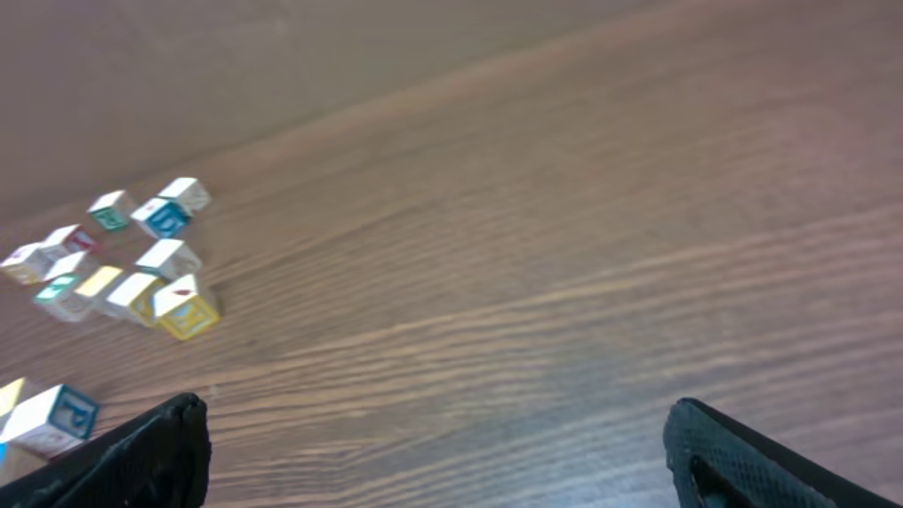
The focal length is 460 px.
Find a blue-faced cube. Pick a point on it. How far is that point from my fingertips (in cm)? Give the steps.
Where the fingertips would meet: pixel (446, 420), depth: about 9.5 cm
Blue-faced cube: pixel (161, 218), depth: about 45.2 cm
Forward = object depth - fingertip depth = 45.2 - 9.5 = 35.7 cm
Right of the fingertips: about -28.4 cm
Down from the fingertips: about -6.9 cm
Distance = sqrt(forward^2 + right^2 + down^2) = sqrt(35.7^2 + (-28.4)^2 + (-6.9)^2) = 46.1 cm
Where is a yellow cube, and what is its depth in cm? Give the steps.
Position in the image: (186, 312)
Edges: (171, 285), (199, 332)
Apparent span = sqrt((199 - 171)^2 + (332 - 285)^2) = 55 px
Physical span: about 4.0 cm
Distance from the camera = focal length * physical span / apparent span = 460 * 4.0 / 55 = 33.5 cm
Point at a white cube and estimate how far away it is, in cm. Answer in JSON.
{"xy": [48, 428], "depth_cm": 27.1}
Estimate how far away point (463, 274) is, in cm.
29.3
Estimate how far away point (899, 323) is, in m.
0.190
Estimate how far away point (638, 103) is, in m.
0.369
